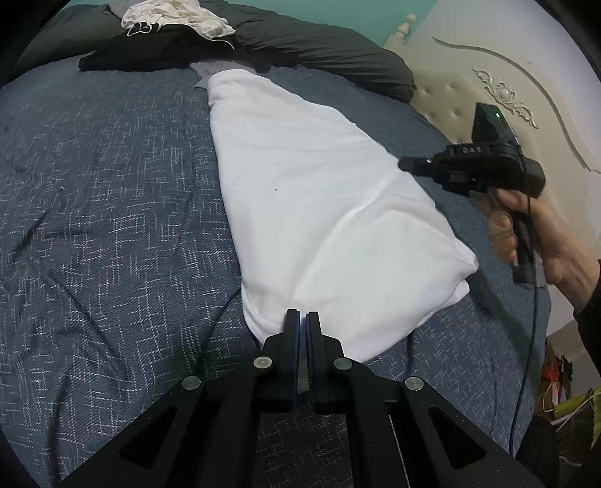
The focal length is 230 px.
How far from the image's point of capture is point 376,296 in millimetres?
141

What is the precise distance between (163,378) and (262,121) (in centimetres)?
23.3

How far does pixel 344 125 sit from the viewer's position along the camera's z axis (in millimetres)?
246

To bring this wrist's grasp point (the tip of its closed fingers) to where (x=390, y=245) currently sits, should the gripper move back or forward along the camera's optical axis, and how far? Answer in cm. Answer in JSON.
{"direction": "forward", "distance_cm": 3.4}

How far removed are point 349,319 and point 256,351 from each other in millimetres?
59

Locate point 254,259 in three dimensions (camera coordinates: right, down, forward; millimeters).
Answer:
(-27, 4, 135)

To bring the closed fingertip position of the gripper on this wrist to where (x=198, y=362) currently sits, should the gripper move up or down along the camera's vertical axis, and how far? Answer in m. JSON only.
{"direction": "down", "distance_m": 0.027}

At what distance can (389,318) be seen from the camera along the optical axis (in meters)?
0.137

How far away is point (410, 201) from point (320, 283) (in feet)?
0.392

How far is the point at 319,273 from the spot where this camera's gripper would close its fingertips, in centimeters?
2.7

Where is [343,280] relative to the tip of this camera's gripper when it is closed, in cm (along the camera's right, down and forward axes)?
(2.7, -1.8, 0.9)

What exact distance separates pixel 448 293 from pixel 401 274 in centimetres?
5.6

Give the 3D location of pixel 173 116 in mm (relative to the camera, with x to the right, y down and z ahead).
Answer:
(-143, -155, 197)

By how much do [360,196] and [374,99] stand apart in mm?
677

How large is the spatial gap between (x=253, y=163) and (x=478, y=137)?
24.0 centimetres

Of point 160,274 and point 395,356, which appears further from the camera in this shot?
point 395,356

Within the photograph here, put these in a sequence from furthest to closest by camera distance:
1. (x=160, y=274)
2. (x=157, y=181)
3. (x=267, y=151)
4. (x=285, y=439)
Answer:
(x=267, y=151) > (x=157, y=181) > (x=160, y=274) > (x=285, y=439)

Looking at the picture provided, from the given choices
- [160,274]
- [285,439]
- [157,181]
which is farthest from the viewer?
[157,181]

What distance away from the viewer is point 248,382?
0.061 m

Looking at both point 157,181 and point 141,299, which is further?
point 157,181

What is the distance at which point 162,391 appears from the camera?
0.093m

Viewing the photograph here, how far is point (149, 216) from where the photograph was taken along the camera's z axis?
5.30 inches

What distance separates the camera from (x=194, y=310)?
12.3 cm

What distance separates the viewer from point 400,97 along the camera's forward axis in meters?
0.770

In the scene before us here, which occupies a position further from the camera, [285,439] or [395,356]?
[395,356]

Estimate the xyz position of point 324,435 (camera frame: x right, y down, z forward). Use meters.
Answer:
(0.015, 0.112, 0.108)

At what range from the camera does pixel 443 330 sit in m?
0.199
